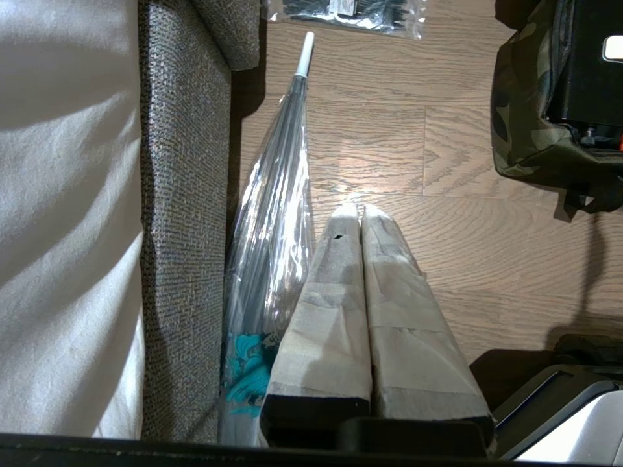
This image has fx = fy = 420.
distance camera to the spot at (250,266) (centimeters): 55
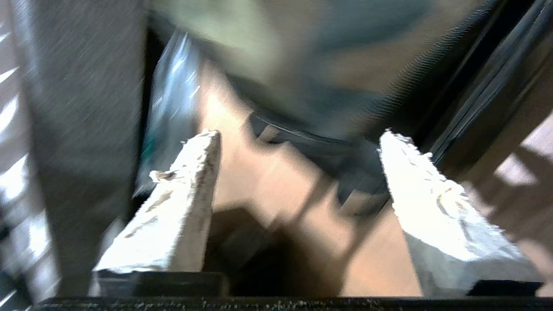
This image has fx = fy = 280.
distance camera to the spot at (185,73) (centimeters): 67
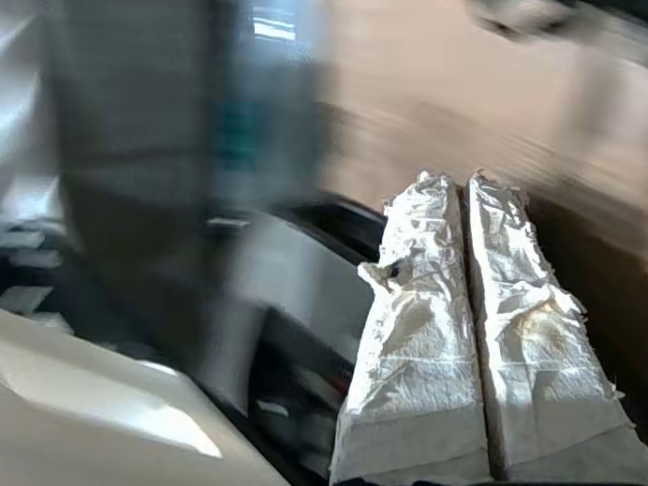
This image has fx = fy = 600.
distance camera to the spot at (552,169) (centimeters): 59
